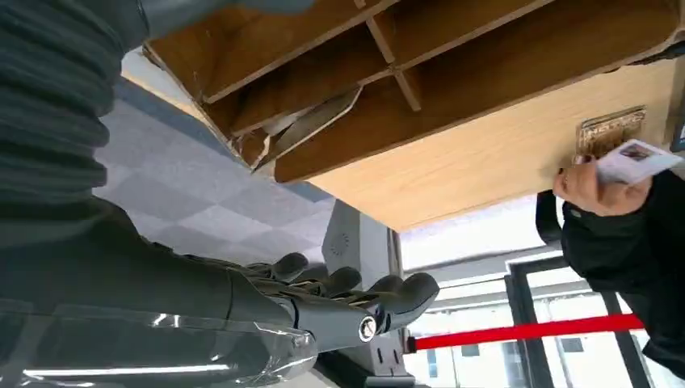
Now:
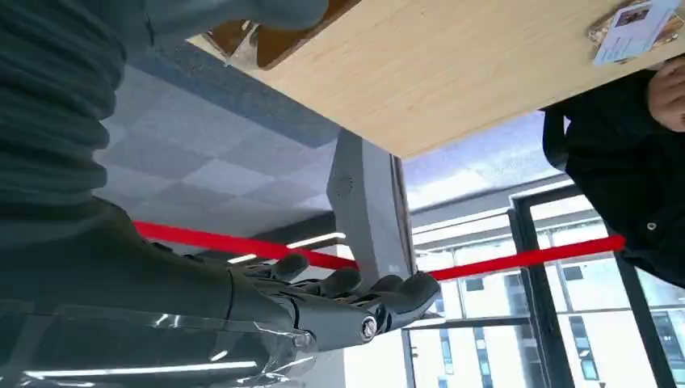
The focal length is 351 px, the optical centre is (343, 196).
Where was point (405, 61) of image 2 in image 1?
[403, 148]
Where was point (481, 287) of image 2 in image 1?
[476, 352]
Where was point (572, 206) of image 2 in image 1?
[570, 276]
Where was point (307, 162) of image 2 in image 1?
[305, 214]
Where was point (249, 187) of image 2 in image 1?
[245, 234]
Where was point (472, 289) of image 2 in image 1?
[468, 355]
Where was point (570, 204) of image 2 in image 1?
[568, 274]
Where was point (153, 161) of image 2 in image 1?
[153, 202]
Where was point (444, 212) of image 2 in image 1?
[440, 273]
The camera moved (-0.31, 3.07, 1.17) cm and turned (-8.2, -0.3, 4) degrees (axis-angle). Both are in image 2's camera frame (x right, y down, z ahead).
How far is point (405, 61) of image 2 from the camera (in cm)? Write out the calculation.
Match in image 1: (403, 148)
Lens distortion: small
With the camera's turn undone = (403, 148) rotated by (8.2, 0.3, -4) degrees = (401, 91)
Disparity in y = 91 - 61 = 30 px
Pixels from centre = 91 - 196 = -105 px
Depth = (focal length * move down - pixels from centre * move ahead) / disparity = (351 * 3.07 - (-105) * 1.17) / 30 = (1077.57 - (-122.85)) / 30 = 1200.42 / 30 = 40.0 cm
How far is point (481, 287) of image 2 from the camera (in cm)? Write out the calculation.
Match in image 1: (476, 352)
Lens distortion: small
With the camera's turn undone = (476, 352) rotated by (8.2, 0.3, -4) degrees = (480, 286)
Disparity in x = 480 - 481 = -1 px, too small to triangulate
Depth by eye: about 361.9 cm
